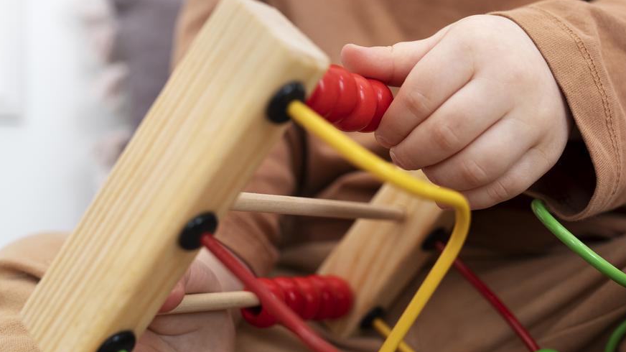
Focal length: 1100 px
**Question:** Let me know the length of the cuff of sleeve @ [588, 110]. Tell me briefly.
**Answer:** Looks like 3.3 in.

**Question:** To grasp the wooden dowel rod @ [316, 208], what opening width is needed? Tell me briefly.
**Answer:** Roughly 0.2 in.

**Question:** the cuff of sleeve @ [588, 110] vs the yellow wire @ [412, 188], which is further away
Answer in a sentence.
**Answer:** The cuff of sleeve is farther.

